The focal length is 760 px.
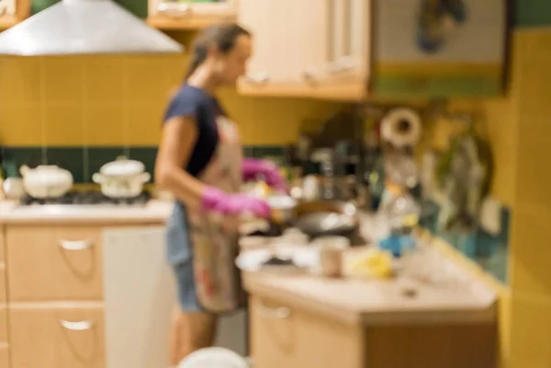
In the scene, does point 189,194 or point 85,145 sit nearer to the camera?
point 189,194

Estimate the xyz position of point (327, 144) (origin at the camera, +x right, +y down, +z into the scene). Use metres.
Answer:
(0.23, -0.18, 3.40)

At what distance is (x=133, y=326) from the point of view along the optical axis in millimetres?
3004

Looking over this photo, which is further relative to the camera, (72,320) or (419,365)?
(72,320)

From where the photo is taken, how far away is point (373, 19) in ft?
5.62

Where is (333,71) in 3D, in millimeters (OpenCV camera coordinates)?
(160, -309, 2078)

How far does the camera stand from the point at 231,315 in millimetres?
2842

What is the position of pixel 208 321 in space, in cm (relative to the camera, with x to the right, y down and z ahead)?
(-23, 47, 257)

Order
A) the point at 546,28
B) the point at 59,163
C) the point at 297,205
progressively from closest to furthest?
the point at 546,28
the point at 297,205
the point at 59,163

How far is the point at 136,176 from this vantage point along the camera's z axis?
3.31 m

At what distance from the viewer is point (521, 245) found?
166 cm

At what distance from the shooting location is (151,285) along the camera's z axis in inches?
117

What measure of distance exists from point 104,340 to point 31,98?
3.91 ft

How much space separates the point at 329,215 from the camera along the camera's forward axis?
2604 mm

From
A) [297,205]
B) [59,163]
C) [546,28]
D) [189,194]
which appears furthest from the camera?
[59,163]

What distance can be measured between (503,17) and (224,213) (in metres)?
1.01

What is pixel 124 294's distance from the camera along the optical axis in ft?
9.79

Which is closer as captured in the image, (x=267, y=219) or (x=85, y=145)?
(x=267, y=219)

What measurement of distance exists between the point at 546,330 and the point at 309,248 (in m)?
0.88

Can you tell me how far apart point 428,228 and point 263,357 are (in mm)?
711

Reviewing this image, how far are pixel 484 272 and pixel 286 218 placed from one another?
3.05 feet

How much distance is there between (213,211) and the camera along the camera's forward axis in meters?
2.32

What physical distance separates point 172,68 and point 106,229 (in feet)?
2.96
